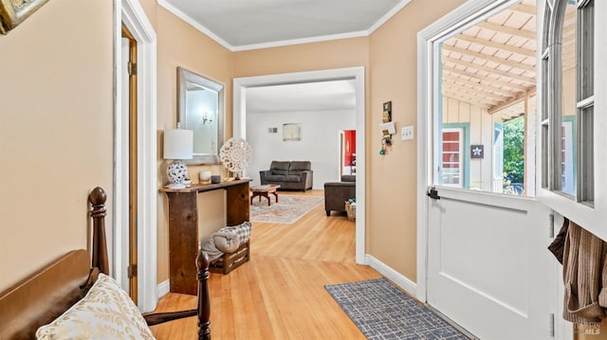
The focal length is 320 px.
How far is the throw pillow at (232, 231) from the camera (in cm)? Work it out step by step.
Edge pixels: (216, 234), (251, 225)
Actual size ≈ 36.2 cm
Size in the image = √((251 - 216)² + (234 - 225)²) = 36 px
Depth = focal length × actual size / size in the image = 320 × 36.2 / 36 = 321.8 cm
